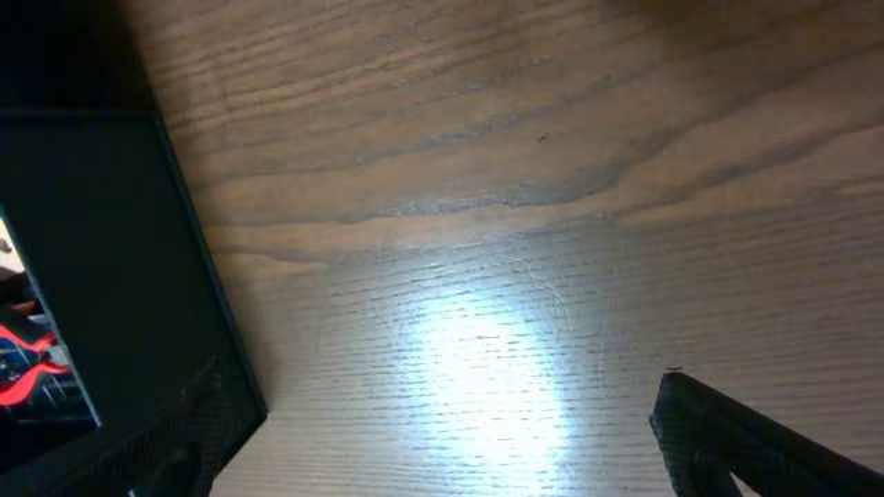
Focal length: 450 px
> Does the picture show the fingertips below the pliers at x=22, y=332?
yes
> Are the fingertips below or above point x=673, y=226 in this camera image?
below
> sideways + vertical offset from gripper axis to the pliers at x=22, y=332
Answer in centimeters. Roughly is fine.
23 centimeters to the left, then 7 centimeters down
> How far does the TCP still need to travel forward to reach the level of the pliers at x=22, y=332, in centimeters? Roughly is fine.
13 centimeters
